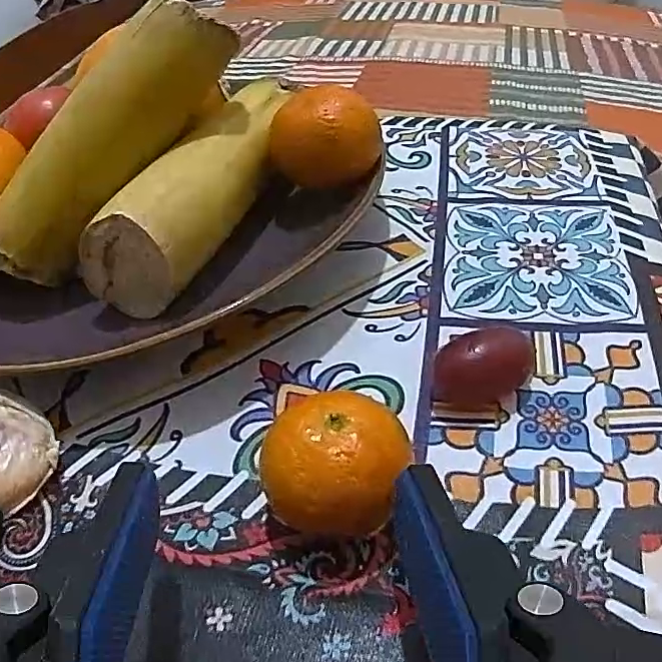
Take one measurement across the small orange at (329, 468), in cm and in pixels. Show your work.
Real size: about 3.2 cm
Endpoints: (303, 532), (361, 394)
Size in the image = sqrt((361 - 303)^2 + (532 - 394)^2) = 150 px
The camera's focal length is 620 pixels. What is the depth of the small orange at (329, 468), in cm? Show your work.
Depth = focal length * real size / size in the image = 620 * 3.2 / 150 = 13.2 cm
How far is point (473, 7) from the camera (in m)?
1.00
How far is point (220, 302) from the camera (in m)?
0.17
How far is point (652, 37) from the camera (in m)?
0.84
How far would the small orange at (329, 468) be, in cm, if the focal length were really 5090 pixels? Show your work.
Depth = focal length * real size / size in the image = 5090 * 3.2 / 150 = 108.6 cm
